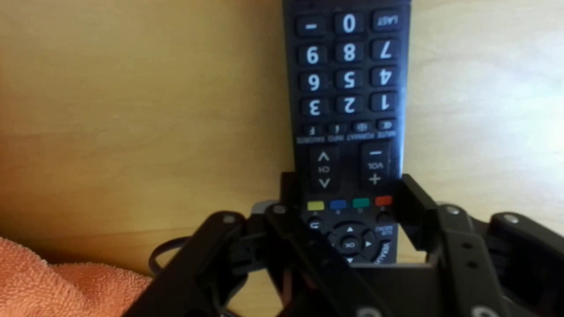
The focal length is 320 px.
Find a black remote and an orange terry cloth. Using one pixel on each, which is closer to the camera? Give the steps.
Black remote: pixel (347, 34), depth ≈ 12.5 cm
Orange terry cloth: pixel (93, 289), depth ≈ 17.3 cm
Comparison: 12.5 < 17.3
Answer: black remote
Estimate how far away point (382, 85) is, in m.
0.13
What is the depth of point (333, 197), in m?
0.15
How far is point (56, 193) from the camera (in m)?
0.18
